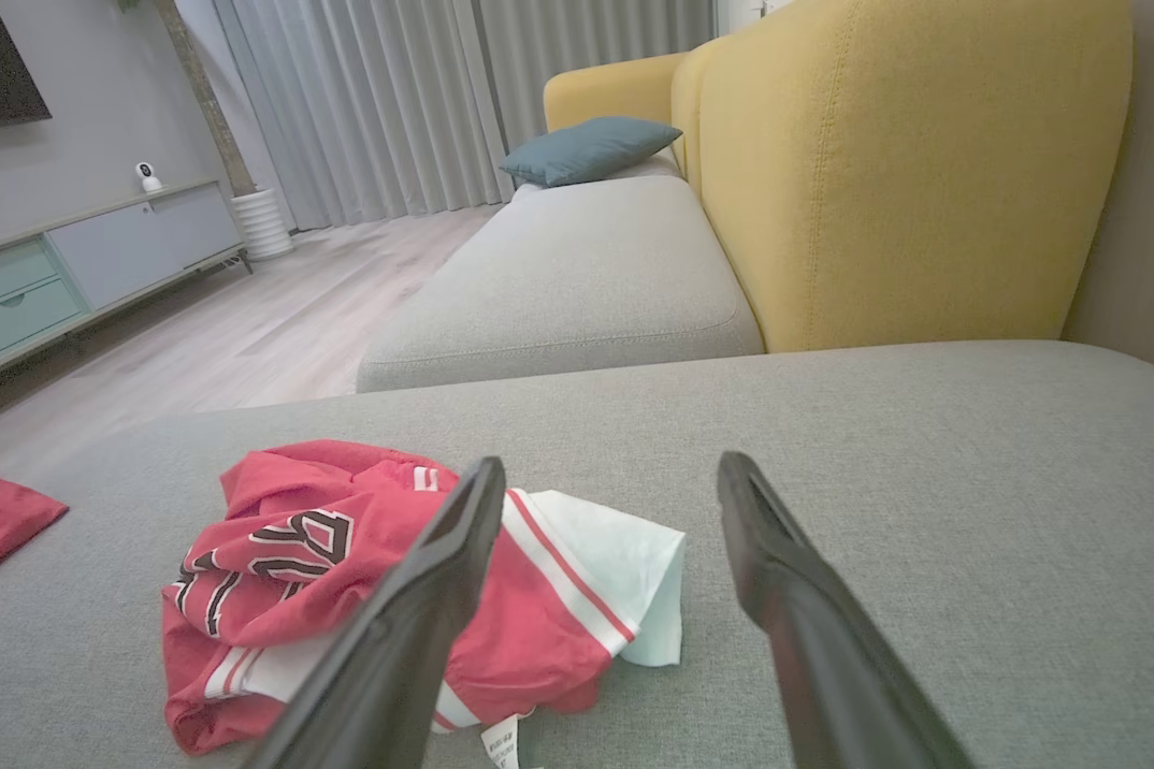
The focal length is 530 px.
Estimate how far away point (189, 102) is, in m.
2.873
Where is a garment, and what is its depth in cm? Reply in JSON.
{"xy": [289, 484], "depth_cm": 28.8}
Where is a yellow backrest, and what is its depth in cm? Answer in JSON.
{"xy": [910, 119], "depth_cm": 46.7}
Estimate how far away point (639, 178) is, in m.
1.538
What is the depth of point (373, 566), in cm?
22.2
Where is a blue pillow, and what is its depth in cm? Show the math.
Position in the image: (572, 157)
Endpoints: (512, 176), (667, 125)
Size in the image = √((667 - 512)² + (176 - 125)²) = 163 px
Physical size ≈ 53.0 cm
Depth = focal length · physical size / size in the image = 530 · 53.0 / 163 = 172.3 cm
